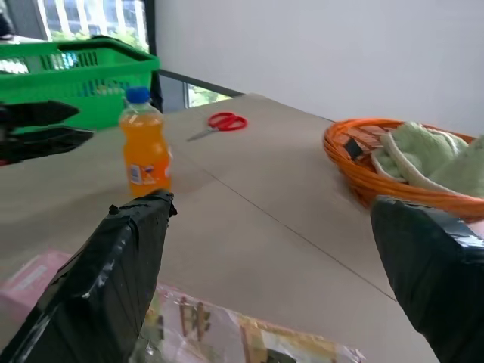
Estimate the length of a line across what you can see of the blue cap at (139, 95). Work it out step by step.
Actual size ≈ 2.6 cm
Edge pixels: (126, 95), (149, 95)
Size in the image = 149 − 126 = 23 px
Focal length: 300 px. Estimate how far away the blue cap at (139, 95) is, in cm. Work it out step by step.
Depth = focal length × actual size / size in the image = 300 × 2.6 / 23 = 33.9 cm
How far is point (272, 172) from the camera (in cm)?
47.8
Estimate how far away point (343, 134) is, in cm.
46.7
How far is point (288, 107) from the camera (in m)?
0.747
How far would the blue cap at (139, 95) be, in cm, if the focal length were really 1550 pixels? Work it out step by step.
Depth = focal length × actual size / size in the image = 1550 × 2.6 / 23 = 175.2 cm
